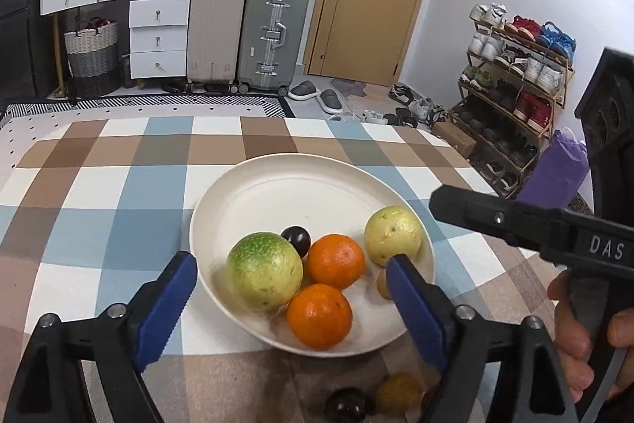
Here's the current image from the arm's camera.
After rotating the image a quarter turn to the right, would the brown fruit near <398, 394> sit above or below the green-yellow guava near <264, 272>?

below

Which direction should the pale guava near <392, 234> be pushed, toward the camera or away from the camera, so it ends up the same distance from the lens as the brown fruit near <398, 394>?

toward the camera

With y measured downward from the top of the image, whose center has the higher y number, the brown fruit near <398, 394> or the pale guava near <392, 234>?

the brown fruit

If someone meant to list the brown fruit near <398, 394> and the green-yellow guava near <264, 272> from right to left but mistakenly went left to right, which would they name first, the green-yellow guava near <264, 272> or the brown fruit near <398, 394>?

the green-yellow guava

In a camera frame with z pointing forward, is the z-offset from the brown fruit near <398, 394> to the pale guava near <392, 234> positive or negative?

positive

